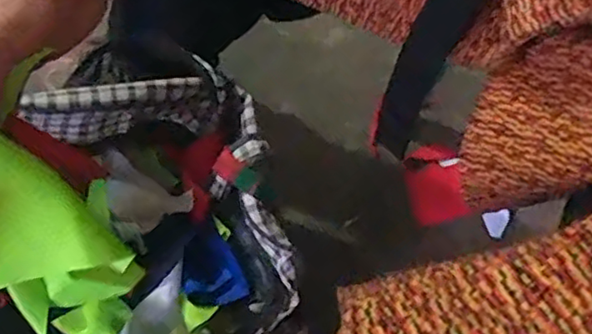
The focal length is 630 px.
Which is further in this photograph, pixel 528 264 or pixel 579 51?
pixel 579 51

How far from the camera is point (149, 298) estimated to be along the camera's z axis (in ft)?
1.850

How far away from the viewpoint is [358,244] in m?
0.753

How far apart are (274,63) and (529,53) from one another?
0.504m

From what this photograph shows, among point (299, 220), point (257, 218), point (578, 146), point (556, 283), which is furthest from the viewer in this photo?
point (299, 220)

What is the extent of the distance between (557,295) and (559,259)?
15 millimetres

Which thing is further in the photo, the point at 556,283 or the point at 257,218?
the point at 257,218

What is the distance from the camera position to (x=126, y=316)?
0.576m

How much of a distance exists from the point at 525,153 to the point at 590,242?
189 millimetres

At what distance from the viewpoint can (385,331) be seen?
0.558 ft

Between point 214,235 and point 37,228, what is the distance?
28.4cm

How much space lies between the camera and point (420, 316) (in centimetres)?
17.5

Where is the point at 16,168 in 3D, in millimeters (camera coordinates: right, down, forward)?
(-146, 0, 313)

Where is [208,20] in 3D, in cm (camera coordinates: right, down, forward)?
(-8.4, -13.9, 59.9)

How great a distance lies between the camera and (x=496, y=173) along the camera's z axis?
39.2cm

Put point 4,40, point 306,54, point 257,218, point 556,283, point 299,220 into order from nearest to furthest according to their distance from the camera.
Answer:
point 556,283 → point 4,40 → point 257,218 → point 299,220 → point 306,54

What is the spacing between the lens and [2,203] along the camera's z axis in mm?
314

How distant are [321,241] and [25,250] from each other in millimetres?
461

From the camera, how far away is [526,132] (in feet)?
1.241

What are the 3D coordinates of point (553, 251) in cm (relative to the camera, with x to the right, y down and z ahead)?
(7.3, 2.5, 19.2)

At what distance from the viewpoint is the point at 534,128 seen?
37.5 centimetres

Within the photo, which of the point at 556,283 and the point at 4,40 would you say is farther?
the point at 4,40

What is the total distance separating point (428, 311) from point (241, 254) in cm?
45.3
